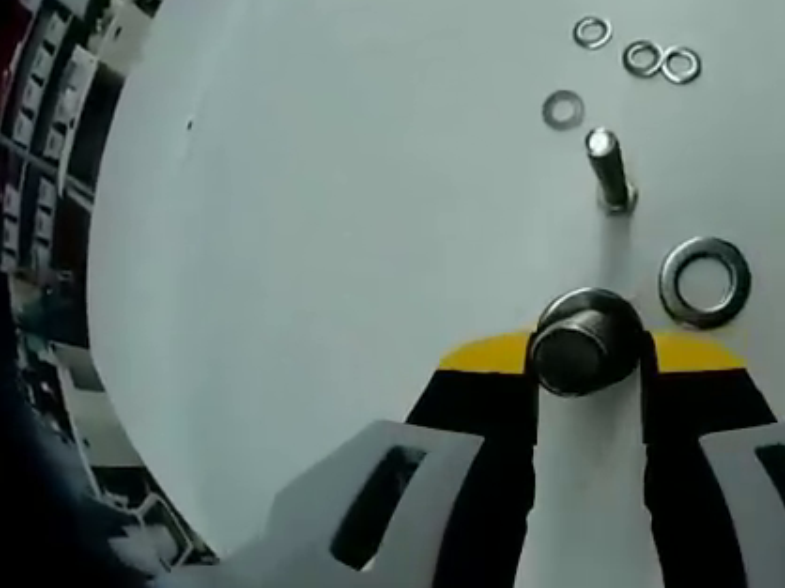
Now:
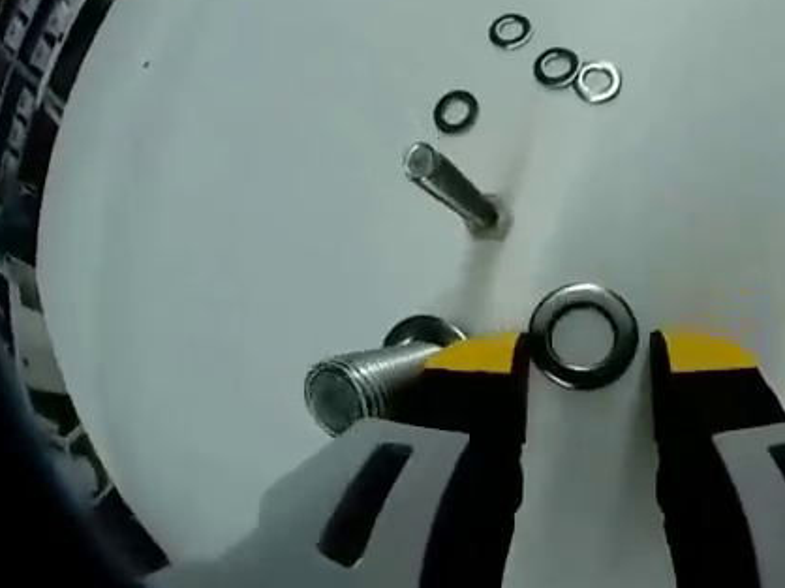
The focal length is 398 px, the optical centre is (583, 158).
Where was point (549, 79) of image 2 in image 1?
[638, 69]
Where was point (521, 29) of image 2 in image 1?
[600, 29]
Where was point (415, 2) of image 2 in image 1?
[488, 19]
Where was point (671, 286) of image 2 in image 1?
[776, 224]
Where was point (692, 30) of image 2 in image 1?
[744, 10]
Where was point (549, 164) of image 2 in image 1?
[657, 141]
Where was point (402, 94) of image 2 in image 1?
[503, 103]
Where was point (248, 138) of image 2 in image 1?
[338, 172]
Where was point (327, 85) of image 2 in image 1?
[418, 107]
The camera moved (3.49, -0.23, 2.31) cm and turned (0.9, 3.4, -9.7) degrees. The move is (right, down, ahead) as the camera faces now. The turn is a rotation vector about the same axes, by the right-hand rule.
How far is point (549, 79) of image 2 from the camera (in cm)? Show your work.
Same point in image 1: (638, 69)
Lens distortion: small
Without the rotation = (638, 69) rotated by (-0.9, -3.4, 9.7) degrees = (628, 85)
Disparity in x = 628 - 549 = 79 px
Pixels from centre = 628 - 583 = 45 px
Depth = (focal length * move right - pixels from centre * move ahead) / disparity = (398 * 3.49 - 45 * 2.31) / 79 = (1389.02 - 103.95) / 79 = 1285.07 / 79 = 16.3 cm
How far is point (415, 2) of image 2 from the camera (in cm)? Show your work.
Same point in image 1: (488, 19)
Lens distortion: too large to triangulate
Depth by eye ~ 17.9 cm
